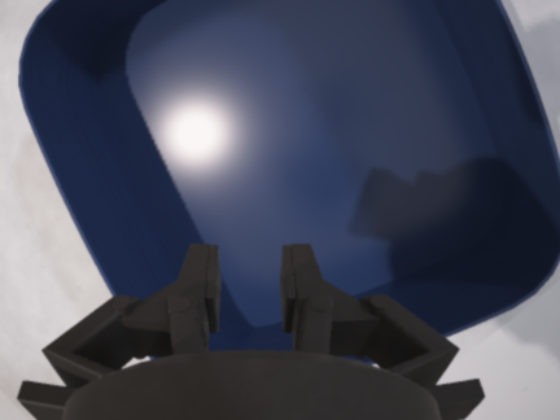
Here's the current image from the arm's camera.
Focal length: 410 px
Input: distance camera the bin @ (300, 138)
Reply in plain English.
Output: Roughly 234 mm.
Input: From the camera, how far is the spot at (5, 92)? Reply in plain English.
Output: It's about 253 mm away.
Input: Quick one: the spot at (407, 23) or the spot at (542, 375), which is farther out from the camera? Reply in plain English.
Output: The spot at (542, 375) is further.
Input: What's the distance to the spot at (386, 109) from the camera position? Reply in plain English.
Output: I'd estimate 223 mm.
Input: Tell me the distance from the camera to the spot at (200, 83). Reply in plain English.
Output: About 233 mm from the camera.
Input: How far from the camera would you say the spot at (116, 52) is? Reply in plain English.
Output: It's about 234 mm away.
